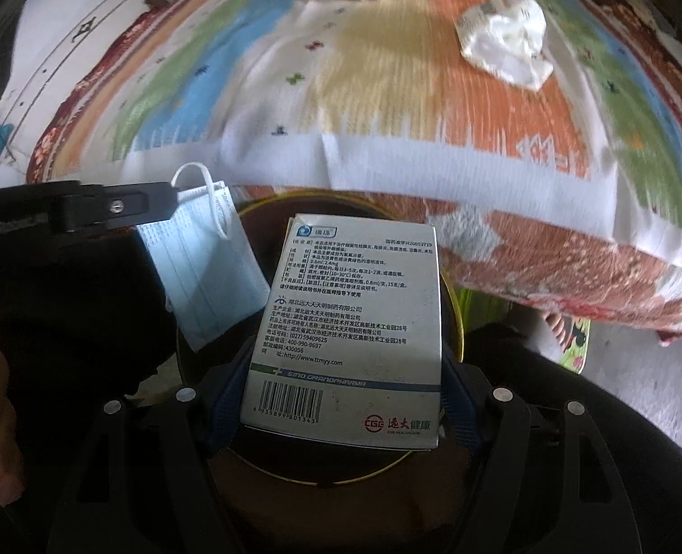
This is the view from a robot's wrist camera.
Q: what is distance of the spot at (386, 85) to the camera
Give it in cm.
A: 17.0
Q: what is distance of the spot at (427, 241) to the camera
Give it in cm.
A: 12.1
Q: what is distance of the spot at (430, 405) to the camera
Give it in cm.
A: 8.7
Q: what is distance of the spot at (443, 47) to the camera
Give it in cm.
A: 17.6
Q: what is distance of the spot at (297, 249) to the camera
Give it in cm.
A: 12.1
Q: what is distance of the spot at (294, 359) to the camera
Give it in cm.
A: 9.7
